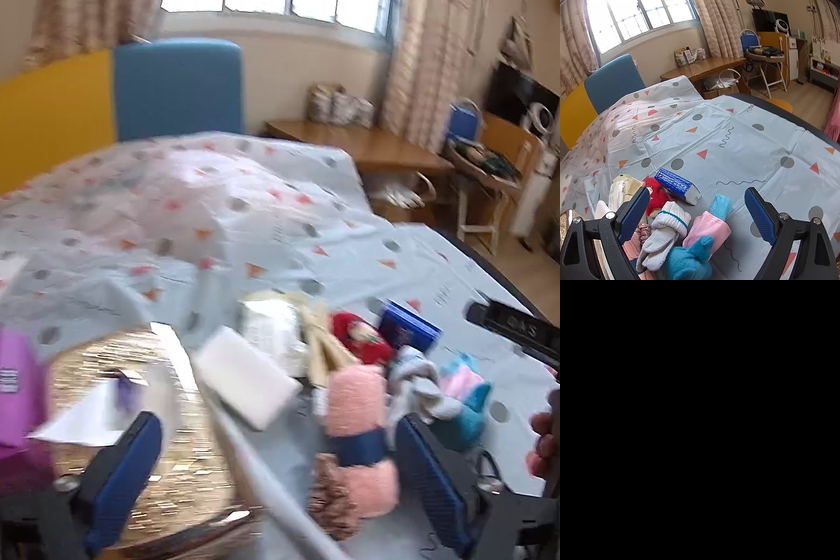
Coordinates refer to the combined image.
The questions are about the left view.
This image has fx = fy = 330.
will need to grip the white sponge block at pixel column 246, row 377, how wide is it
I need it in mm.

I'd say 60 millimetres.

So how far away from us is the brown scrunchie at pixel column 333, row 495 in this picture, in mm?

It's about 226 millimetres away.

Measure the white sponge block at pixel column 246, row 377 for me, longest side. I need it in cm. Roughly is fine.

Probably 10 centimetres.

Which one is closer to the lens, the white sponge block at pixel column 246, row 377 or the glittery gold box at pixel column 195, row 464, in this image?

The nearer one is the glittery gold box.

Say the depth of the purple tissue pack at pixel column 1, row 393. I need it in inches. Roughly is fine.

Somewhere near 6 inches.

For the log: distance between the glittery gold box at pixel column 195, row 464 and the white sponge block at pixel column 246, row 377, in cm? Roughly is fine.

Approximately 14 centimetres.

